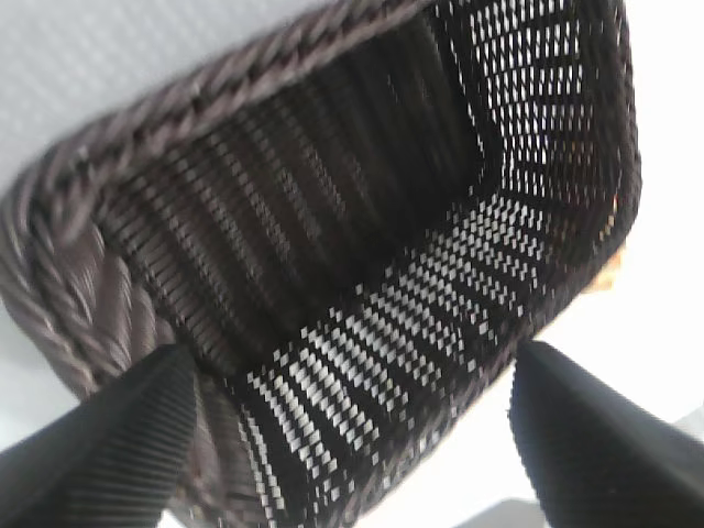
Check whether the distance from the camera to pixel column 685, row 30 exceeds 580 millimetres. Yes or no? no
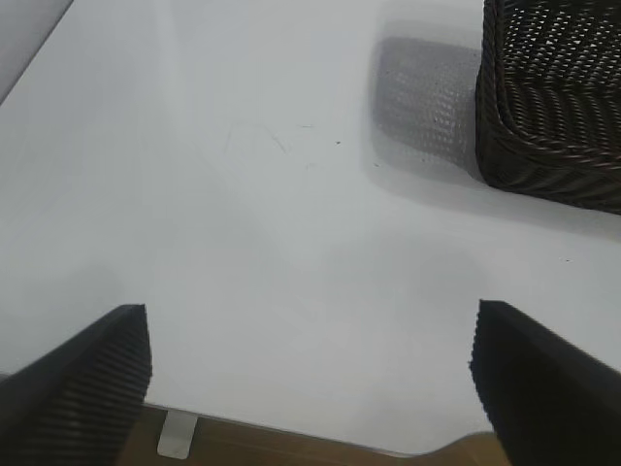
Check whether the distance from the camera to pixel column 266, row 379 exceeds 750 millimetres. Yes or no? no
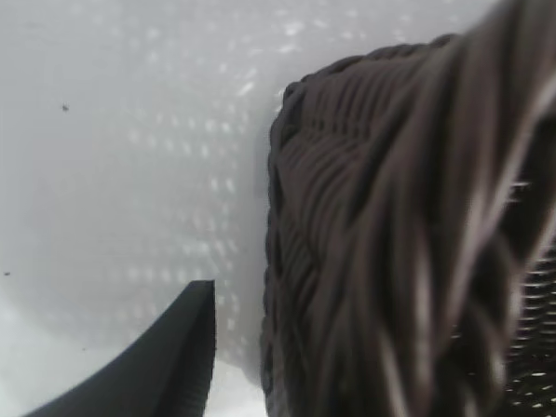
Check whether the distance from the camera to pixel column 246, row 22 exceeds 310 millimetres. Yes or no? no
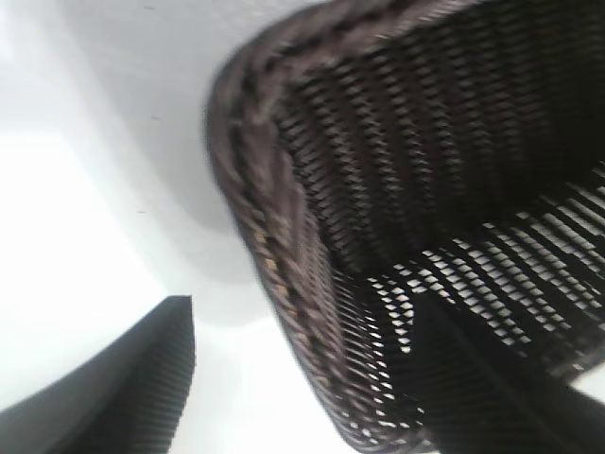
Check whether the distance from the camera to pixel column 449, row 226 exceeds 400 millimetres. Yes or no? no
